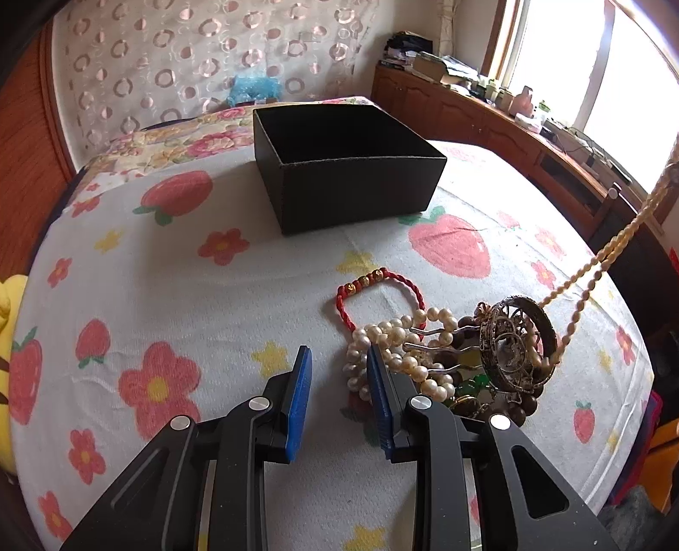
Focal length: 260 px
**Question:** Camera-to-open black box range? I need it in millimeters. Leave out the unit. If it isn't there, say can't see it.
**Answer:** 154

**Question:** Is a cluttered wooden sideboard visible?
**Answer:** Yes.

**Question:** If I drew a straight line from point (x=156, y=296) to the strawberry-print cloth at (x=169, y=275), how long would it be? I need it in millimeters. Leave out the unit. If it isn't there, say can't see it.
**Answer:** 18

